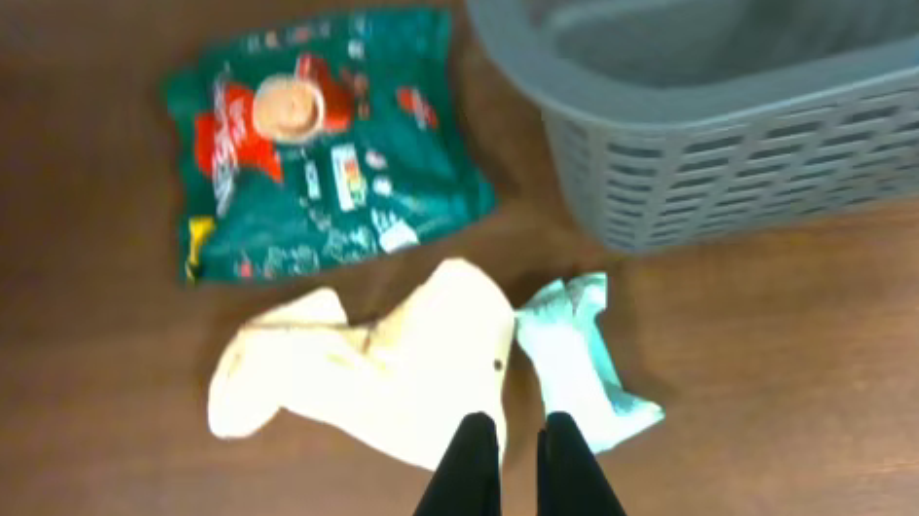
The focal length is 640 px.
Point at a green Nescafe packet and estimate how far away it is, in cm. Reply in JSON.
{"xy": [331, 176], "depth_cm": 43.7}
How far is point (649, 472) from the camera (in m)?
0.426
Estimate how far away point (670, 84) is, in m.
0.508
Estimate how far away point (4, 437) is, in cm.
45.3
